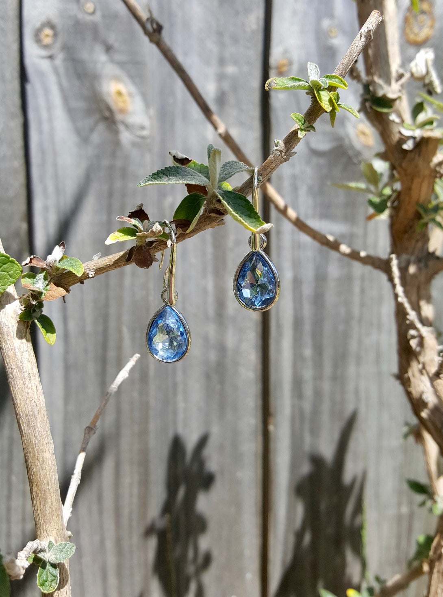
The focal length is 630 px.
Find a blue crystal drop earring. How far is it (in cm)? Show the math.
Location: (256, 271)
Endpoints: (256, 167), (256, 310)
Apparent size = 310 - 167 = 143 px
Physical size ~ 3.7 cm
Depth = focal length * physical size / apparent size = 630 * 3.7 / 143 = 16.3 cm
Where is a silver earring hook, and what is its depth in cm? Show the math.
Location: (170, 272)
Endpoints: (167, 220), (169, 304)
Apparent size = sqrt((169 - 167)**2 + (304 - 220)**2) = 84 px
Physical size ~ 2.2 cm
Depth = focal length * physical size / apparent size = 630 * 2.2 / 84 = 16.5 cm
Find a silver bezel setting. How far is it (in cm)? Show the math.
Location: (275, 276)
Endpoints: (255, 310), (259, 249)
Apparent size = sqrt((259 - 255)**2 + (310 - 249)**2) = 61 px
Physical size ~ 1.6 cm
Depth = focal length * physical size / apparent size = 630 * 1.6 / 61 = 16.5 cm
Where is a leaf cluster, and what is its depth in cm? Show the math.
Location: (208, 188)
Endpoints: (162, 168), (270, 224)
Apparent size = sqrt((270 - 162)**2 + (224 - 168)**2) = 122 px
Physical size ~ 2.8 cm
Depth = focal length * physical size / apparent size = 630 * 2.8 / 122 = 14.5 cm
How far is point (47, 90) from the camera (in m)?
0.232
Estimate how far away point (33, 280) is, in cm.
14.7
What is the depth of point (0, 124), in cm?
22.5
